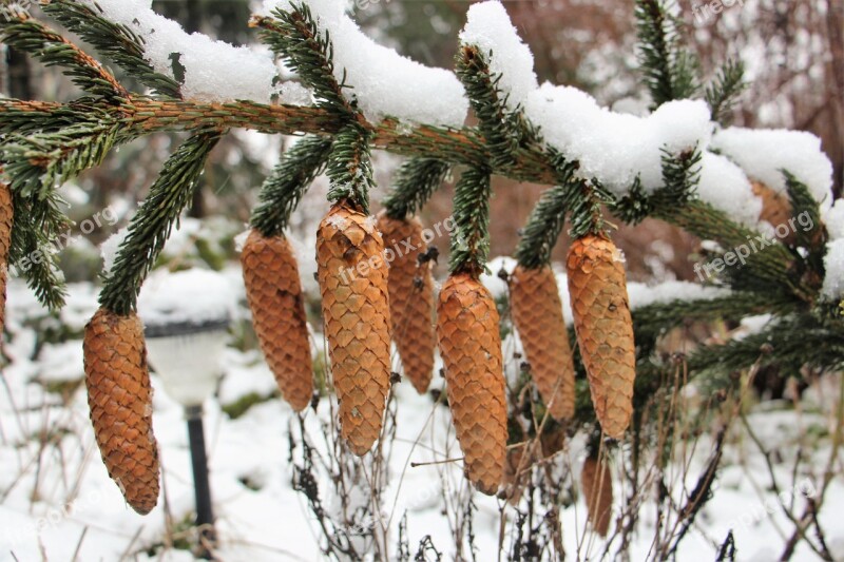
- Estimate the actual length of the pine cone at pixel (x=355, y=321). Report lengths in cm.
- Around 12.7 centimetres
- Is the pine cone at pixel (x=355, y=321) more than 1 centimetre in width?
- Yes
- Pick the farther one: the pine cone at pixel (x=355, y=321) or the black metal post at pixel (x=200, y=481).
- The black metal post
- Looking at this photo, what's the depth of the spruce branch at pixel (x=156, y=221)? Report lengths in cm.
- Around 48.7 centimetres
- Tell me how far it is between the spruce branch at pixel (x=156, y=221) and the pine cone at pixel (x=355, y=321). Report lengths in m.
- Around 0.143 metres
